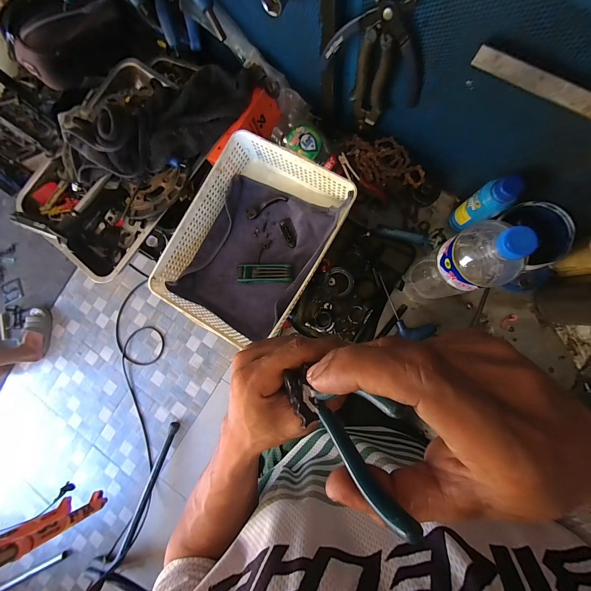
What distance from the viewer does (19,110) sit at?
45.8cm

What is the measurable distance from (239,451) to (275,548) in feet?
0.26

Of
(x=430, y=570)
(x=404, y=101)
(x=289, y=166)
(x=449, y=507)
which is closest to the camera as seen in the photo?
(x=449, y=507)

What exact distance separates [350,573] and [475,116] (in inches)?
20.50

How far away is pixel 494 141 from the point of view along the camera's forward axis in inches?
15.47

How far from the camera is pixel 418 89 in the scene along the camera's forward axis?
0.38 meters

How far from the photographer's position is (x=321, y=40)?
37.5cm

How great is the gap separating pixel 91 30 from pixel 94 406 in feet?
5.31

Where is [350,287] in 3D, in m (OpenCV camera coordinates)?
(0.107, -0.016, 0.528)

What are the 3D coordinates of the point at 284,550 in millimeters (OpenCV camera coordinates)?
(-9, 207, 221)

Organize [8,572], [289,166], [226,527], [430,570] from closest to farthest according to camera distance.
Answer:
[430,570] → [226,527] → [289,166] → [8,572]

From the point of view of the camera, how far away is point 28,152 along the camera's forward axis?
1.666ft

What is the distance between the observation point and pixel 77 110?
19.97 inches

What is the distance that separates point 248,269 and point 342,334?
0.22 meters

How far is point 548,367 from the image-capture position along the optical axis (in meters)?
0.48

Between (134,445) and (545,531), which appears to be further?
(134,445)

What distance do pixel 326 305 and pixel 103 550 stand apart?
1.84 metres

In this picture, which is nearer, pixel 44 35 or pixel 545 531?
pixel 545 531

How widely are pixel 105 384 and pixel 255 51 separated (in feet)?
5.50

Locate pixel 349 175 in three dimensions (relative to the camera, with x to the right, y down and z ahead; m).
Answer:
(0.104, -0.231, 0.526)

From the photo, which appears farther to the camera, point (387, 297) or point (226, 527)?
point (387, 297)

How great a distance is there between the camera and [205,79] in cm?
49.0

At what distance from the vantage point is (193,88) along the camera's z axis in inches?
19.10
